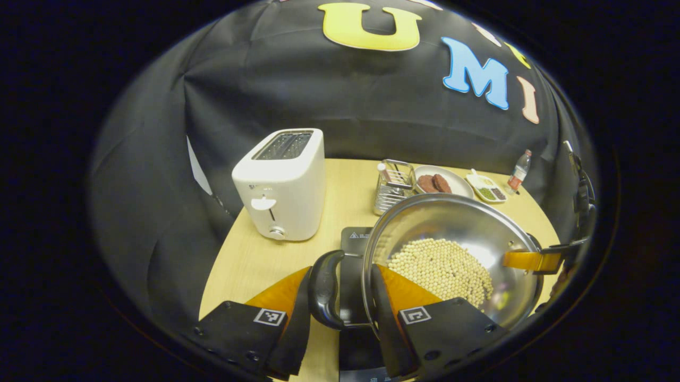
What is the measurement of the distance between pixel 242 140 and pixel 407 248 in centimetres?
59.1

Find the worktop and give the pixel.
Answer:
(249, 260)

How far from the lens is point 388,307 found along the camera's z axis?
0.237 ft

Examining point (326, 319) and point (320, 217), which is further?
point (320, 217)

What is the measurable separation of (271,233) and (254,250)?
0.058 m

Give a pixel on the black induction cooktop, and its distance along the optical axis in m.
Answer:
(353,266), 0.192 m

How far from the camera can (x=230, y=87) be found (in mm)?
346

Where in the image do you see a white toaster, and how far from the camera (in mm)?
[281,185], 185 mm

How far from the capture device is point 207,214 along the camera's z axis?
43.4cm

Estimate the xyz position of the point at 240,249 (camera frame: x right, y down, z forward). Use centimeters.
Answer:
(-16.9, 10.7, 24.1)

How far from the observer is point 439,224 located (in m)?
0.212

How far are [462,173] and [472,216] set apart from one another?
387 millimetres

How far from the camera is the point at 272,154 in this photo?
230 millimetres

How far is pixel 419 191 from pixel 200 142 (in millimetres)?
782

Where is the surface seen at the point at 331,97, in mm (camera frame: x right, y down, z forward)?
(-20, -296, 389)

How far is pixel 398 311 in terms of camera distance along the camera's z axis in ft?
0.215

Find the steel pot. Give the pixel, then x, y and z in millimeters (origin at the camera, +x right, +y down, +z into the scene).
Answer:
[451, 260], at (155, 103, 180)

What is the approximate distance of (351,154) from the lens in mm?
522

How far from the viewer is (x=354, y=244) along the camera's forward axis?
21.9 centimetres

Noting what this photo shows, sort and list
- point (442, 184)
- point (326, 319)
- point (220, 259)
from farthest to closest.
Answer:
point (442, 184) > point (220, 259) > point (326, 319)

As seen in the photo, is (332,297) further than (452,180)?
No
